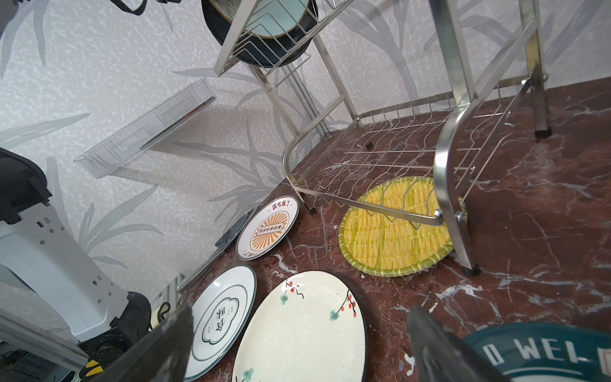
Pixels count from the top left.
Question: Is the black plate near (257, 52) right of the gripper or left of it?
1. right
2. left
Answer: 2. left

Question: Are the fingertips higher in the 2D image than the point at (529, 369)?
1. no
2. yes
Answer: 2. yes

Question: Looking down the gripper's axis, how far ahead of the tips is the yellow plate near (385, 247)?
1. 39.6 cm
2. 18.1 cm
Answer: 2. 18.1 cm

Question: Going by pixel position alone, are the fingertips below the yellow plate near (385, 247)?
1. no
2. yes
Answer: 2. yes

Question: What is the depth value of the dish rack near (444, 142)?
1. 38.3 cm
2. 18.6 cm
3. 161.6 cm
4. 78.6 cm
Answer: 2. 18.6 cm

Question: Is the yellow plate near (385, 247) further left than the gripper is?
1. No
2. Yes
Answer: 1. No

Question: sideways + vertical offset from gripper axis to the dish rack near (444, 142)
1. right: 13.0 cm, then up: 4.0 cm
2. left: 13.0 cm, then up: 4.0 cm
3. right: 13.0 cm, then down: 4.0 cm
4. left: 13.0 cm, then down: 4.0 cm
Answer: 1. right: 13.0 cm, then up: 4.0 cm

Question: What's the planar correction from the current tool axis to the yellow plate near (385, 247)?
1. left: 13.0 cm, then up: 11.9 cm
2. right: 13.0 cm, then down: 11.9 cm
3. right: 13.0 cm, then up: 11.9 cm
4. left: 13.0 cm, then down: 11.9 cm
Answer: 2. right: 13.0 cm, then down: 11.9 cm

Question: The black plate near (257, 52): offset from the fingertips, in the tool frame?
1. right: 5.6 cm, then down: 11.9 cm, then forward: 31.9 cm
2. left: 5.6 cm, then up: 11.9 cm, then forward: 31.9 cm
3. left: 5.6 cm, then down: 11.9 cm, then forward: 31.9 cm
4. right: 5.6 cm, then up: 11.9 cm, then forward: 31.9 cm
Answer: 2. left: 5.6 cm, then up: 11.9 cm, then forward: 31.9 cm

